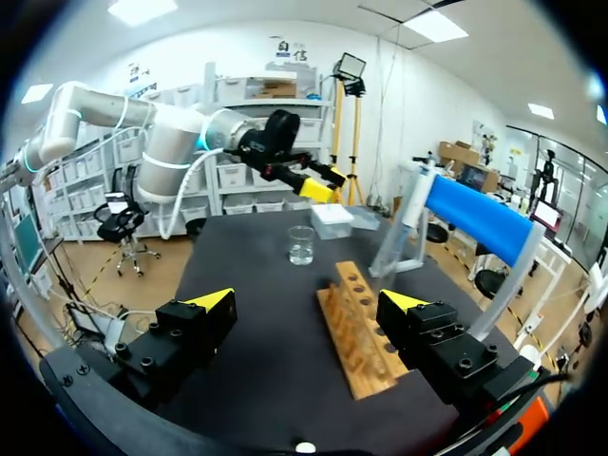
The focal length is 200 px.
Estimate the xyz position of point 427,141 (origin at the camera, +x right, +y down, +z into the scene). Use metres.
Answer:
(1.902, -1.280, 2.584)

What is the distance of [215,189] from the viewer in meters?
1.785

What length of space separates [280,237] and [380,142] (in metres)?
2.369

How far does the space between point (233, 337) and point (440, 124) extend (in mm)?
3686

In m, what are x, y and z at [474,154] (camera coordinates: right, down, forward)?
(3.009, -1.218, 2.534)

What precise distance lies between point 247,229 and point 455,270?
1.991 meters

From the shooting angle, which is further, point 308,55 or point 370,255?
point 308,55

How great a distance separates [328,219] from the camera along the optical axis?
598mm

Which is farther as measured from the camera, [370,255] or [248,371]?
[370,255]

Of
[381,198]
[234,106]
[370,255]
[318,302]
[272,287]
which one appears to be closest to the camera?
[318,302]

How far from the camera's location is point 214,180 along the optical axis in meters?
1.747

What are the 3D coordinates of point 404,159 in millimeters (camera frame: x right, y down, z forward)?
(1426, -928, 2631)

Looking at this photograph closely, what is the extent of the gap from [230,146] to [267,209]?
5.586 ft

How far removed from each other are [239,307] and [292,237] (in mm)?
199

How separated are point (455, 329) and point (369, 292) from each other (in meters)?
0.265

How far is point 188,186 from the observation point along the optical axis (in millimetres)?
1659

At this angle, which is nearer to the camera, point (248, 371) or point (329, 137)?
point (248, 371)

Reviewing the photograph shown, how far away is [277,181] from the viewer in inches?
74.56

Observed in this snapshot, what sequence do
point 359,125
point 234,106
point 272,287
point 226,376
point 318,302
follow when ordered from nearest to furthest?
point 226,376 < point 318,302 < point 272,287 < point 234,106 < point 359,125

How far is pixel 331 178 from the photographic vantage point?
1.180ft

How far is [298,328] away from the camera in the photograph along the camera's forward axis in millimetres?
330

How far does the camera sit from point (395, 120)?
7.706 feet

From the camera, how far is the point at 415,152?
2.626m
